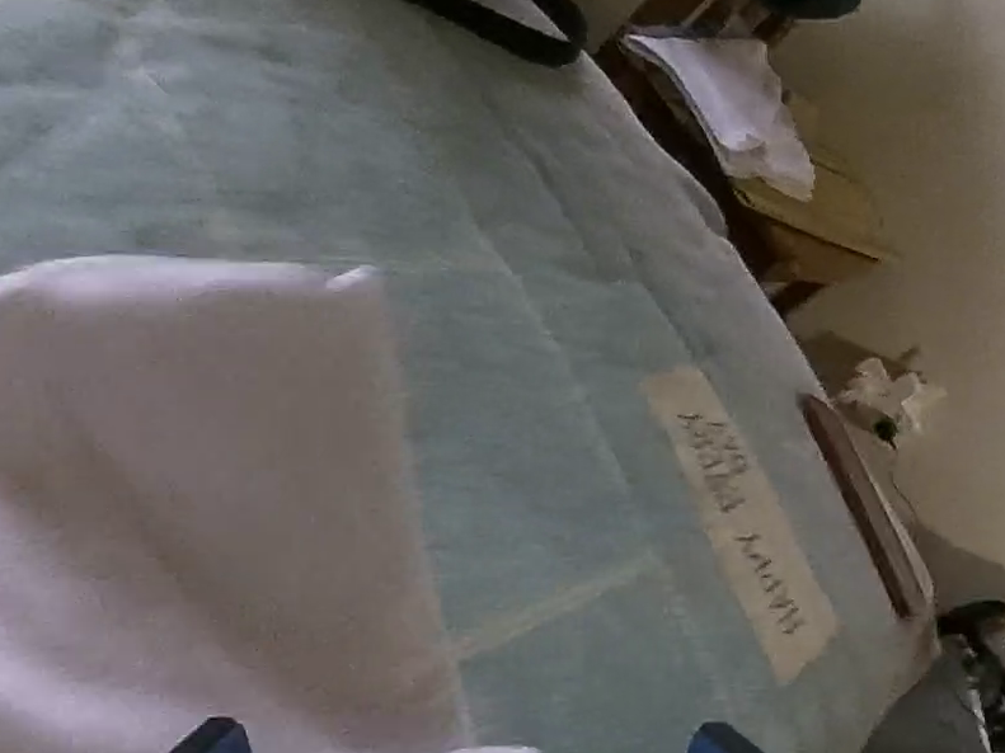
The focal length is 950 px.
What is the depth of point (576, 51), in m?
0.617
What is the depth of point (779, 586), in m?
0.453
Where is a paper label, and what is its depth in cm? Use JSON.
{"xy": [736, 523], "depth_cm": 45.1}
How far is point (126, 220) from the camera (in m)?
0.289
